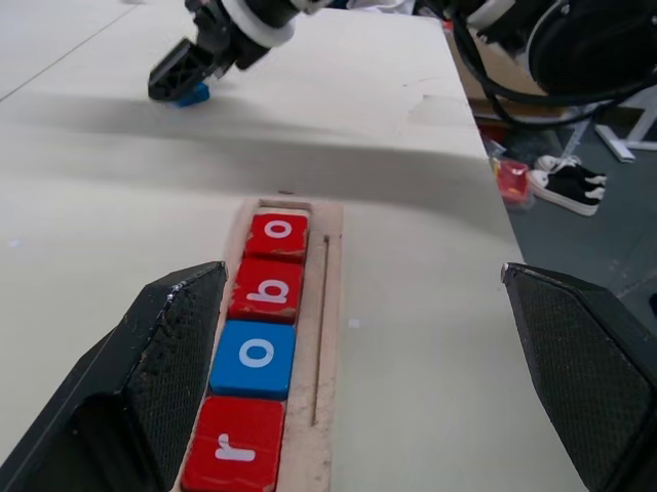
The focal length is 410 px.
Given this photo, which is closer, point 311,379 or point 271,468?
point 271,468

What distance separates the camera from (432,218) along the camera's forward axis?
0.843 feet

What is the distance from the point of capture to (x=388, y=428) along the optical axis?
0.527 ft

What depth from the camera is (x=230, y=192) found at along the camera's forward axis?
259 millimetres

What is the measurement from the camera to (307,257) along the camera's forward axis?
218 millimetres

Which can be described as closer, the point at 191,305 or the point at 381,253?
the point at 191,305

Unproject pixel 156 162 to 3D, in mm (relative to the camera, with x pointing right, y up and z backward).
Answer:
(-116, 58, -275)

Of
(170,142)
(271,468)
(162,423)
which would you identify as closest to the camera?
(162,423)

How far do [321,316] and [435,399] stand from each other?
62mm

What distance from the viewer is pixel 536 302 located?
88 mm

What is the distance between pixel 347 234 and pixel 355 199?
3.4cm

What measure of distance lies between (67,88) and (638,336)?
1.357ft

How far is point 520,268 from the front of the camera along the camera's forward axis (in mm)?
95

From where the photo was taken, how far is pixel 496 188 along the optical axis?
288 mm

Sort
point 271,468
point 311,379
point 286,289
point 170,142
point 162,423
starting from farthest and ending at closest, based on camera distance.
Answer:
point 170,142 → point 286,289 → point 311,379 → point 271,468 → point 162,423

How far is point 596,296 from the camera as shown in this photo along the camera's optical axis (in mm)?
74

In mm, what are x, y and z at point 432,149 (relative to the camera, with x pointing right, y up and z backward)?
(83, 78, -319)

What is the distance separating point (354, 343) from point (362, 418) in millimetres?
35

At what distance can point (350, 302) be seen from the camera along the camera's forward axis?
20.4 centimetres

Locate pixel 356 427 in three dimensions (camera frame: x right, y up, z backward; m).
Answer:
(0.012, -0.071, -0.160)

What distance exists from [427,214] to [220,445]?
18.0cm

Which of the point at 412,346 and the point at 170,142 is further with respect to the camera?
the point at 170,142

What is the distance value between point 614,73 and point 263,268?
221 mm
